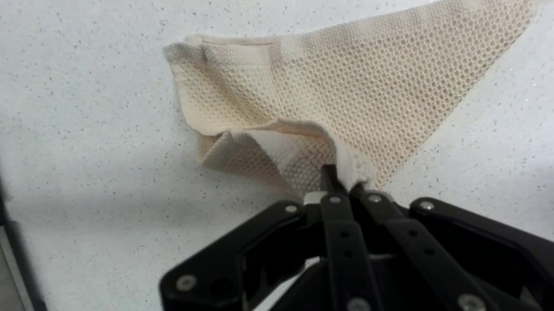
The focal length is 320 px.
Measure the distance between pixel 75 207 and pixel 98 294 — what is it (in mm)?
120

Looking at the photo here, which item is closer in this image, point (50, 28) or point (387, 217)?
point (387, 217)

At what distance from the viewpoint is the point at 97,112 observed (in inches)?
12.87

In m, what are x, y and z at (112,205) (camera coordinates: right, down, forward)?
(-0.189, 0.061, 0.357)

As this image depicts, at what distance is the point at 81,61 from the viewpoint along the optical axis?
31.3 cm

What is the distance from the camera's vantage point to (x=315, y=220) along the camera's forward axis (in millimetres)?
118

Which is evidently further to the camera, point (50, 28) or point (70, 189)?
point (70, 189)

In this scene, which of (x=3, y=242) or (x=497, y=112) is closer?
(x=497, y=112)

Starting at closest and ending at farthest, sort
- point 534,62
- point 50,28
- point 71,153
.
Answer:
point 534,62, point 50,28, point 71,153

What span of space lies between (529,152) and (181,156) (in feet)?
1.144

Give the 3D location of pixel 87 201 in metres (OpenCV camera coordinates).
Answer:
(-0.218, 0.056, 0.358)

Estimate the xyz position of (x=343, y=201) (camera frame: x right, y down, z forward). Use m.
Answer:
(0.025, 0.019, 0.122)

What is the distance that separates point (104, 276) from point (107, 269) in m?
0.011

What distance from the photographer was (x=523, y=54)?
28.3cm

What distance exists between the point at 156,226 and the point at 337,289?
0.331m

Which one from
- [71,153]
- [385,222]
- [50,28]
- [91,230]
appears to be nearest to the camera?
[385,222]

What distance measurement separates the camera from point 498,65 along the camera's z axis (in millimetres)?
287

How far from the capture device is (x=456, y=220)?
11.0cm

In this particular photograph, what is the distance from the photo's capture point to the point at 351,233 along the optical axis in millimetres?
96

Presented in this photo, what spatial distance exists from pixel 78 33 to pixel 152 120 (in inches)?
4.19

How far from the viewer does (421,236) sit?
3.71 inches

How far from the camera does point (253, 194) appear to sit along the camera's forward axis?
0.341 m

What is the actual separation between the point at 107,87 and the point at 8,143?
134 millimetres
